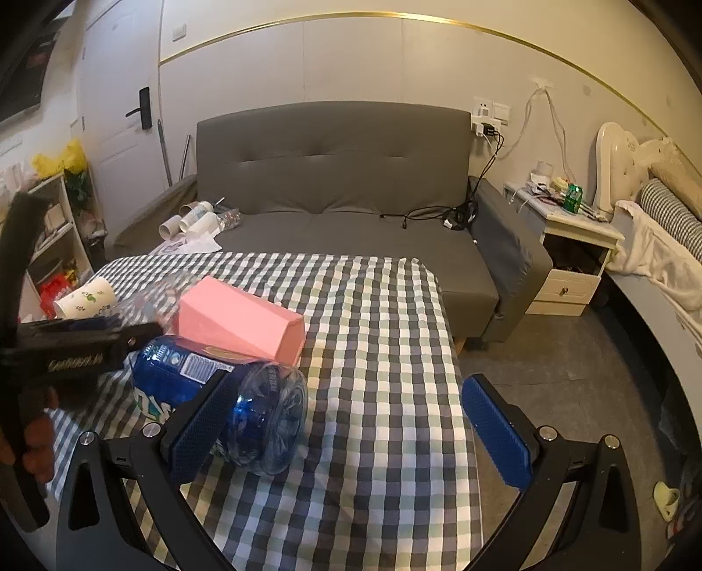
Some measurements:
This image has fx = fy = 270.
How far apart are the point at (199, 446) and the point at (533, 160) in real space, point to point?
~136.0 cm

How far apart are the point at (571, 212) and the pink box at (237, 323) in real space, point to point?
~109.5 cm

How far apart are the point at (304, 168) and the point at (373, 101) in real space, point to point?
~38.2 cm

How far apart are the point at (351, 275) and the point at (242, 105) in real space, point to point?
~110.6 cm

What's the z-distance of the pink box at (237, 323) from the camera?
Roughly 18.3 cm from the viewpoint.

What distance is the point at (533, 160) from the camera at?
89.1 cm.

